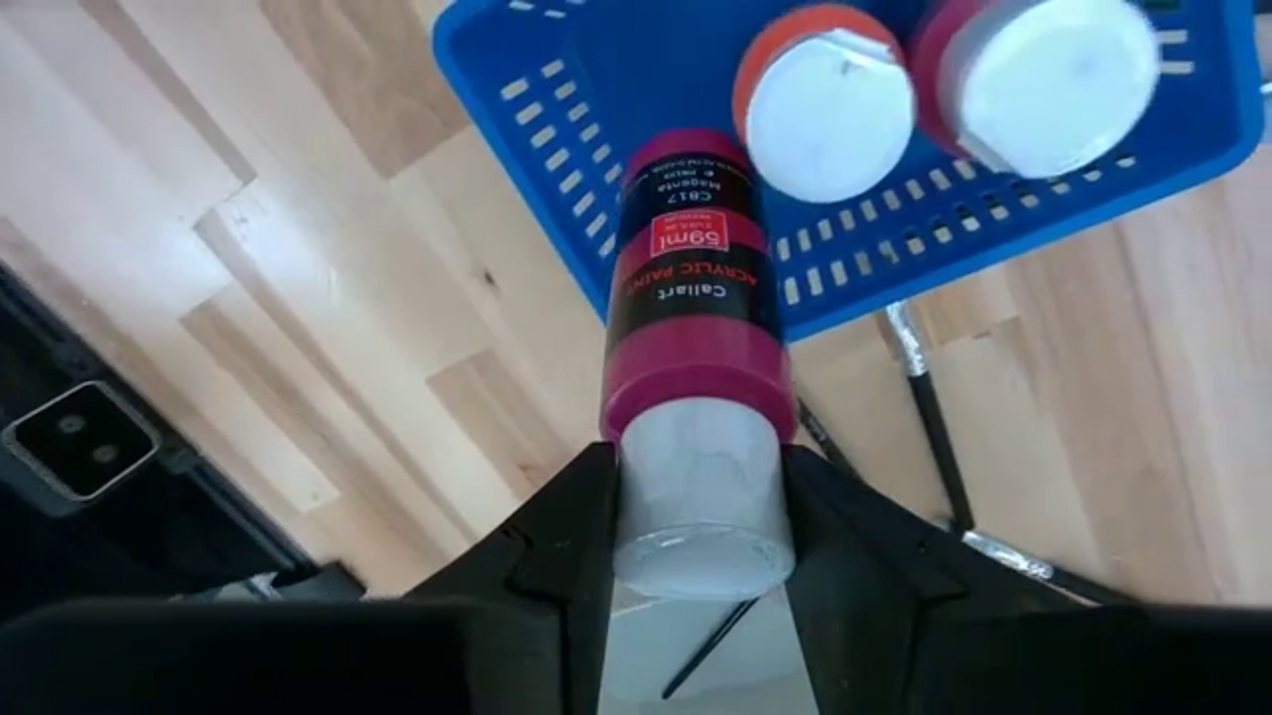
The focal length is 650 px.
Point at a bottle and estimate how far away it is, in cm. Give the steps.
Position in the image: (700, 398)
Endpoints: (607, 364), (790, 364)
Apparent span = 790 − 607 = 183 px
Real span ≈ 3.1 cm
Distance from the camera = focal length × real span ÷ apparent span = 650 × 3.1 ÷ 183 = 11.0 cm
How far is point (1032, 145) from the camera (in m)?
0.103
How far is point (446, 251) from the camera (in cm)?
24.6
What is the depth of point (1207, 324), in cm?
21.2
